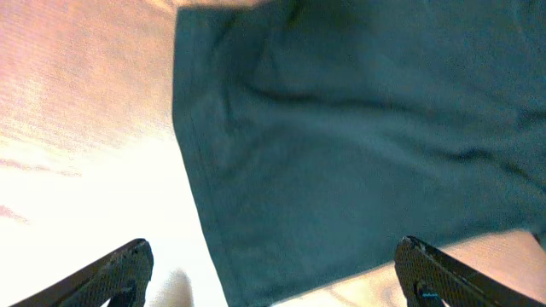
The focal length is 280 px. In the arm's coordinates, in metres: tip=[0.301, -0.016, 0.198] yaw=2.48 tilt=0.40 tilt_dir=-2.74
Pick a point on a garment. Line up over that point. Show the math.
Garment: pixel (359, 106)
Where the gripper would land: (235, 164)
Gap right in the picture ≈ 0.141 m
Gap up in the picture ≈ 0.066 m
Picture right, in the arm's axes = (cos(yaw), sin(yaw)) = (cos(2.48), sin(2.48)) = (-0.789, 0.614)
Picture up, in the arm's axes = (-sin(yaw), cos(yaw)) = (-0.614, -0.789)
Move = gap right · picture right + gap up · picture up = 0.141 · (-0.789, 0.614) + 0.066 · (-0.614, -0.789) = (-0.152, 0.034) m
Target = tip + move = (0.301, -0.016) + (-0.152, 0.034) = (0.149, 0.018) m
Length of the move = √((-0.152)² + 0.034²) = 0.156 m
Lined up before the move (within 0.02 m)? 0.156 ≥ 0.02, so no
